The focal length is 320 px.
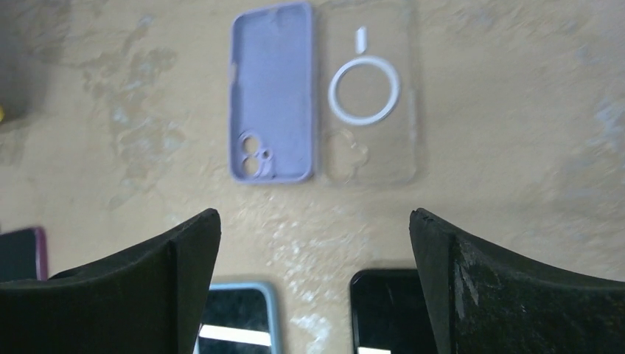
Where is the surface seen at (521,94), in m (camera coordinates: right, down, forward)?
(0.140, -0.061, 0.219)

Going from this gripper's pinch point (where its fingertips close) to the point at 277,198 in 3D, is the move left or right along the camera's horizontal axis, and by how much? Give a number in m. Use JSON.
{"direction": "left", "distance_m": 0.033}

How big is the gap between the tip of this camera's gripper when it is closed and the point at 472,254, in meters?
0.075

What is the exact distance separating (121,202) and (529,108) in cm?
36.5

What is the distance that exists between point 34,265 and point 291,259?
29.6cm

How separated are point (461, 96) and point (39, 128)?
0.445 m

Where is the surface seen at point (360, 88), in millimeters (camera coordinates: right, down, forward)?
(33, -74, 254)

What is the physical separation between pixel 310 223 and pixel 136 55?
0.253m

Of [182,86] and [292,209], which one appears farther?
[182,86]

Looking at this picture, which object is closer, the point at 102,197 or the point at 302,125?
the point at 302,125

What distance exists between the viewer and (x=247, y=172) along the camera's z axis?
0.276m

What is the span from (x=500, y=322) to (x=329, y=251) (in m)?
0.181

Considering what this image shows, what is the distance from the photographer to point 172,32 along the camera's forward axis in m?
0.315

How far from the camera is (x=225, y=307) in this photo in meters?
0.264

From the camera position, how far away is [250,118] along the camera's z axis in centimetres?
27.7

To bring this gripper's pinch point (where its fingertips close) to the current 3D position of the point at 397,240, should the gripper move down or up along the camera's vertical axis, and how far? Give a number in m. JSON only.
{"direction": "down", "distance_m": 0.028}

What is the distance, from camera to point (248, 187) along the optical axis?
27.8 centimetres

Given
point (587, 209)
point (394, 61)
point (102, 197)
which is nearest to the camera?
point (587, 209)

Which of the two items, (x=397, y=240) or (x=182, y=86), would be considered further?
(x=182, y=86)

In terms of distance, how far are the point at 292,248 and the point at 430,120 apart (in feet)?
0.478

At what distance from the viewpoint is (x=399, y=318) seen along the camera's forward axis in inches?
8.78

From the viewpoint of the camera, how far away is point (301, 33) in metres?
0.267

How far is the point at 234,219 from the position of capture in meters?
0.279

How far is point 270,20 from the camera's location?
277mm

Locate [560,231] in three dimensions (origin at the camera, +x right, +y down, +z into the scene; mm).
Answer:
(158, 32, 207)

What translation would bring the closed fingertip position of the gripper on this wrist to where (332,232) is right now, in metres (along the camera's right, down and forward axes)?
(0.013, 0.024, 0.103)

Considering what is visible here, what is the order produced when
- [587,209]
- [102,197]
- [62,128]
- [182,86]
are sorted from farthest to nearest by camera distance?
[62,128] > [102,197] > [182,86] > [587,209]
